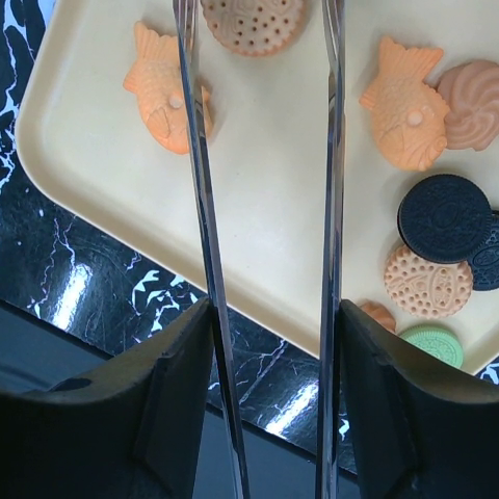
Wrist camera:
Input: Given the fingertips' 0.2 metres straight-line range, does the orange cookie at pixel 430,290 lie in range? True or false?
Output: True
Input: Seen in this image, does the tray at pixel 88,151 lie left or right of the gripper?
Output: left
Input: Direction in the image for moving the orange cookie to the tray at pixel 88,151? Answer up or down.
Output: up
